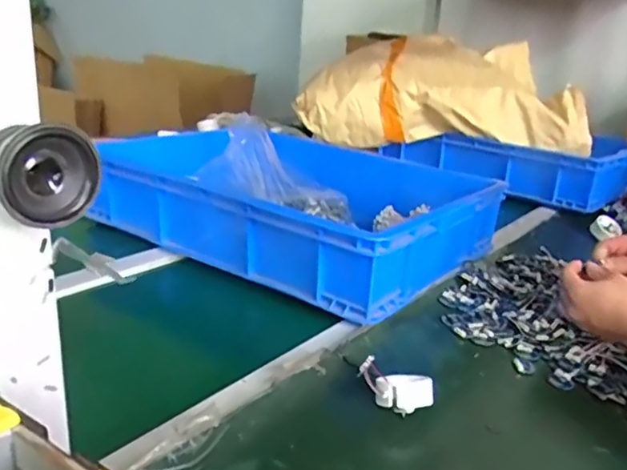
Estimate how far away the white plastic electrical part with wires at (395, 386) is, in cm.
59.5
